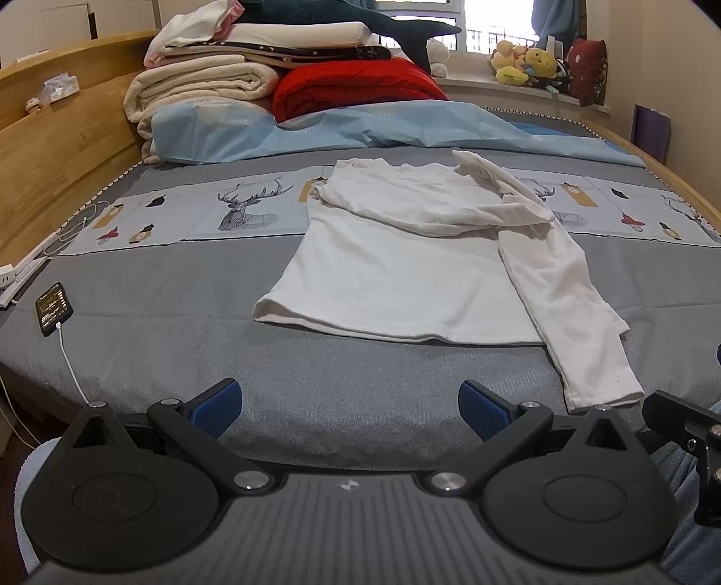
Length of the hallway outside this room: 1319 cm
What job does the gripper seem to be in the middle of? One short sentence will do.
It seems to be folding a white garment.
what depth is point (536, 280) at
Around 15.8 inches.
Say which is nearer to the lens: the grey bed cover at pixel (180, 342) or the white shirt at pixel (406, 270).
The grey bed cover.
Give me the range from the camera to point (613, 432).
Around 2.7 inches.
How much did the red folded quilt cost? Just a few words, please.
Can't tell from the photo.
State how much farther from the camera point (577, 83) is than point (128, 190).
Around 10.2 inches.
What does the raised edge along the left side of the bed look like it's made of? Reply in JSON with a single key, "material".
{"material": "wood"}
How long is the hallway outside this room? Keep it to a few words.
1319 cm
